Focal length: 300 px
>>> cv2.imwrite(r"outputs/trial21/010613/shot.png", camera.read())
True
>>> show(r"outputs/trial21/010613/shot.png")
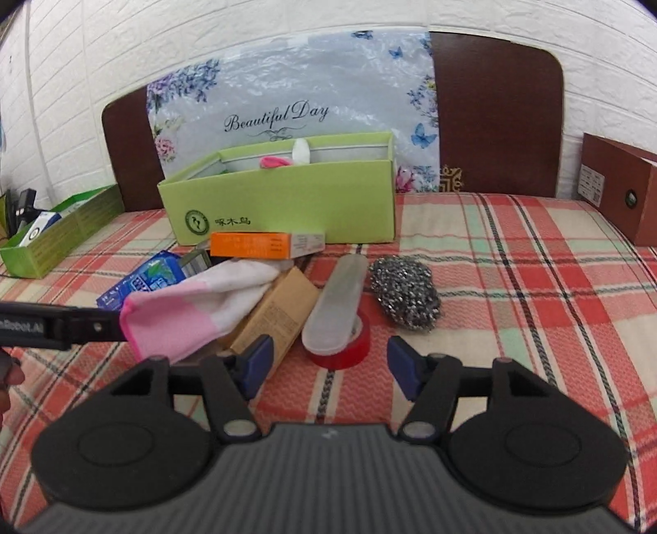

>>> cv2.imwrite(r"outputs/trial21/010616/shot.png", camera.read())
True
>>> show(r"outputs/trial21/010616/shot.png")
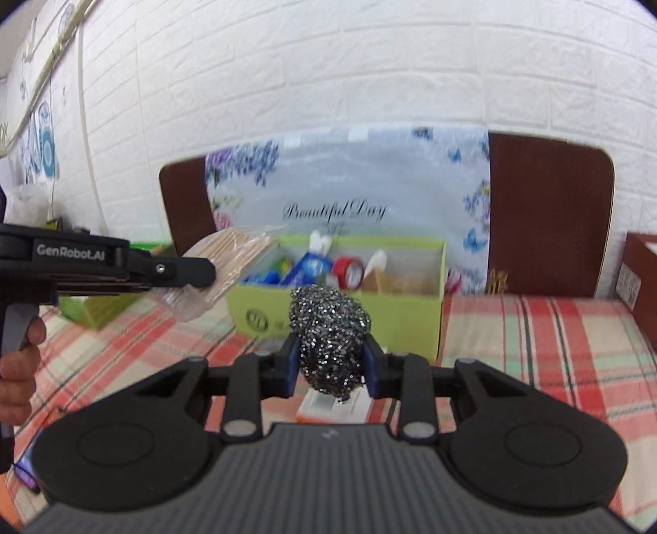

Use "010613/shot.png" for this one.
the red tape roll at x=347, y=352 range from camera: 189 millimeters
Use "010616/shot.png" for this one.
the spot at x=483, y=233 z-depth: 399 millimeters
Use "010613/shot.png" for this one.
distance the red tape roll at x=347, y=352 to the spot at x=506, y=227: 253 millimeters
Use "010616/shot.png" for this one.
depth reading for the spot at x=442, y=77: 347 millimeters
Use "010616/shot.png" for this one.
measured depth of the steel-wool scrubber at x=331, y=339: 128 millimeters
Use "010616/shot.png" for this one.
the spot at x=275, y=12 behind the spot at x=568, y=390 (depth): 137 millimeters
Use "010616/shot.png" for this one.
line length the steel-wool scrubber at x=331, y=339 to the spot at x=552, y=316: 376 millimeters
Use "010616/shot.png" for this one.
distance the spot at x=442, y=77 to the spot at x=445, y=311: 333 millimeters
